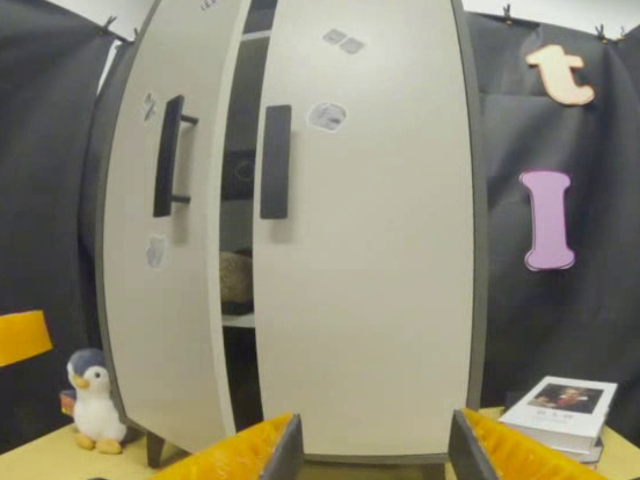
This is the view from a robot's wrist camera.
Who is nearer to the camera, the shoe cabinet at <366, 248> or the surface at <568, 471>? the surface at <568, 471>
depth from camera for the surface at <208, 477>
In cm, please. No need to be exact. around 9 cm
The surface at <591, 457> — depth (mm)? around 365 mm
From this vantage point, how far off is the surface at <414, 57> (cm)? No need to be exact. around 40 cm
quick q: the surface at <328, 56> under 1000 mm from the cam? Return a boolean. true
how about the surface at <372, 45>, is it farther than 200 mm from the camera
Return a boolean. true
